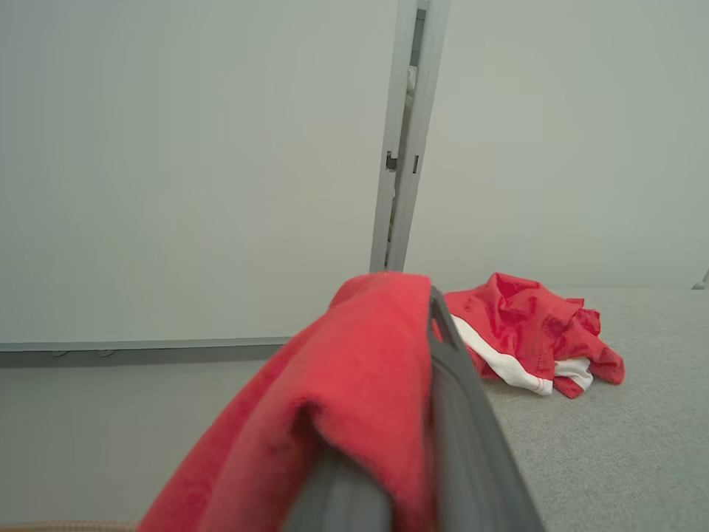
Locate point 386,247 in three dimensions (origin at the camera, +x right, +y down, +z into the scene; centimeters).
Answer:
(7.0, -4.0, 78.0)

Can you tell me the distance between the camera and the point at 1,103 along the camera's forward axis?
0.578 metres

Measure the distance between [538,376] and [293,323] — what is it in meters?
0.580

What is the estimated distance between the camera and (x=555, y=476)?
264mm

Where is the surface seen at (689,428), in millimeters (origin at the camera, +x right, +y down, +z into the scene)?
(314, 155, 297)

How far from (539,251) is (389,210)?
1.274 feet

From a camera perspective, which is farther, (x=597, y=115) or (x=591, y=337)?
(x=597, y=115)

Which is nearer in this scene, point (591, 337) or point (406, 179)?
point (591, 337)

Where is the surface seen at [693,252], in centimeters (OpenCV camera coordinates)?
(94.5, -3.8, 88.9)

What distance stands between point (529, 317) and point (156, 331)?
0.728m

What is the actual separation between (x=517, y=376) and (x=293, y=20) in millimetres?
602

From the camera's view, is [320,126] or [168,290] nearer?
[320,126]

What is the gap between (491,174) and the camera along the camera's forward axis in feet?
2.382

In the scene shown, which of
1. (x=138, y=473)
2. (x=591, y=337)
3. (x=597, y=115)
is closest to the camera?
(x=591, y=337)

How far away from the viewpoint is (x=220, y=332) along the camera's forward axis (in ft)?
2.660

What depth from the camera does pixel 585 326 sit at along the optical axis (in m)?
0.370

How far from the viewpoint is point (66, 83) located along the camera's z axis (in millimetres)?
578

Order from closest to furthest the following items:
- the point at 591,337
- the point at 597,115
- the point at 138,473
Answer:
the point at 591,337, the point at 138,473, the point at 597,115

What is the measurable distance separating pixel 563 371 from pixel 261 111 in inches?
23.24

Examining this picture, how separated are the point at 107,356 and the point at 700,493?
0.996 m

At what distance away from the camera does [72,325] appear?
29.83 inches

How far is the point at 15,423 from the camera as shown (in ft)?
2.216

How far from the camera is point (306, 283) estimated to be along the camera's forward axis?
30.88 inches
